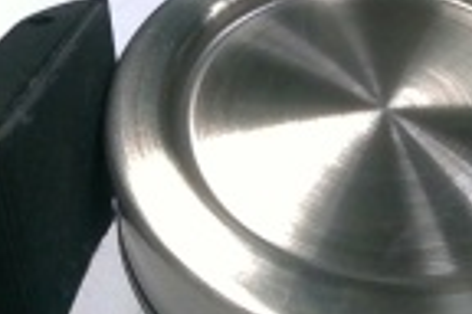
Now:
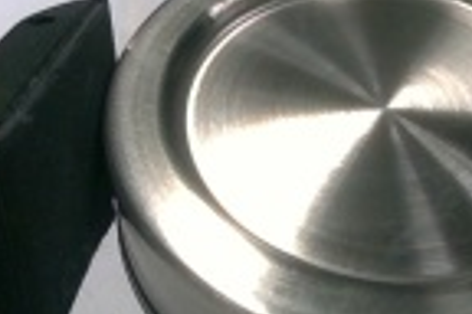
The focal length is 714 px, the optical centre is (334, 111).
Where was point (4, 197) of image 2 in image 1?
on the gripper
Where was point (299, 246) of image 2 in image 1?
moved
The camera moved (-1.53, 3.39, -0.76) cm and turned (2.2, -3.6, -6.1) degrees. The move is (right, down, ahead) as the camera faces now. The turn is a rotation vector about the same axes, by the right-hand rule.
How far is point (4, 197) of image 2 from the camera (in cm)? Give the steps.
In image 1: it moves with the camera, so can't triangulate
Depth by eye ≈ 7.3 cm
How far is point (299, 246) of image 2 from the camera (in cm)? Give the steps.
In image 1: it moved, so can't triangulate
Depth by eye ≈ 8.1 cm
